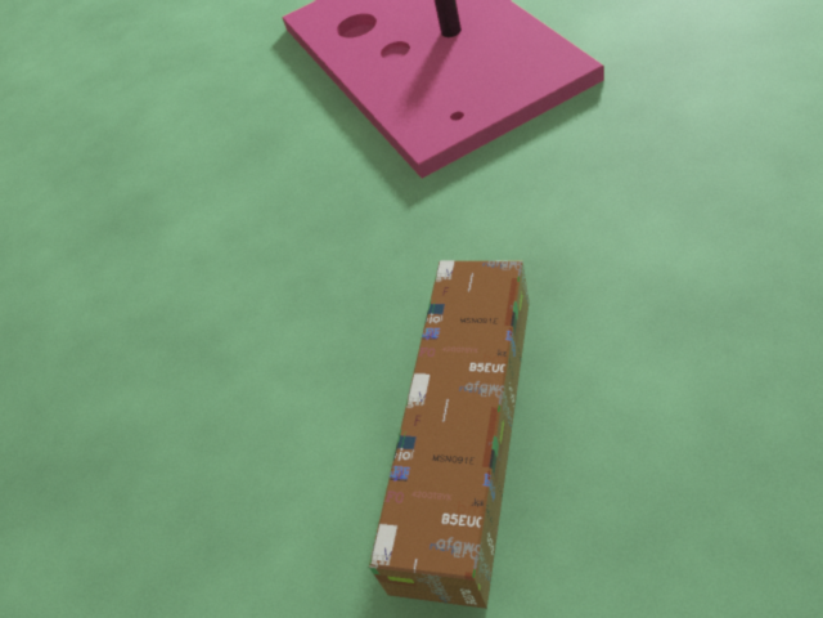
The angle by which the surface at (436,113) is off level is 0 deg.
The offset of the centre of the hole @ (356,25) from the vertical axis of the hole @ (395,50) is 4.0 cm.
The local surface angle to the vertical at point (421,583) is 0 deg.
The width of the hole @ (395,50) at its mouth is 1.7 cm.
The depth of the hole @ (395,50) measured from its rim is 0.3 cm.
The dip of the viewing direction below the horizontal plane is 50 deg.
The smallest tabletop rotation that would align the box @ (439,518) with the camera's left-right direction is 79 deg.
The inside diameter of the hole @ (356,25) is 2.4 cm.
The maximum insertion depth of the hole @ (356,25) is 0.8 cm.
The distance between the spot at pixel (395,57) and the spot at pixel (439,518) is 28.3 cm.
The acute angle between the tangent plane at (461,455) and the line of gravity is 90 deg.
